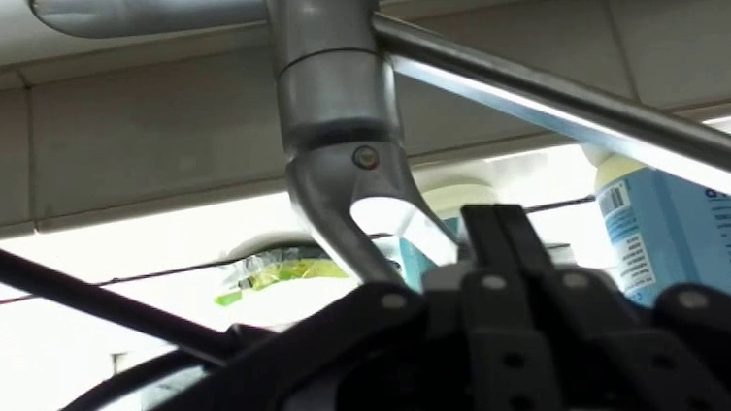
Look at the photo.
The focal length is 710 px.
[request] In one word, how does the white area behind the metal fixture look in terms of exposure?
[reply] Overexposed
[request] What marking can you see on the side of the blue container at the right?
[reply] It has a white label with a barcode and small printed text.
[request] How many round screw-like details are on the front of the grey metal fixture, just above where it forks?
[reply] Just one
[request] Between the spot at (595, 223) and the spot near (322, 183), how far is it? Use a full sentence.
[reply] The vector from the spot near (322, 183) to the spot at (595, 223) has a length of 27.8 cm.
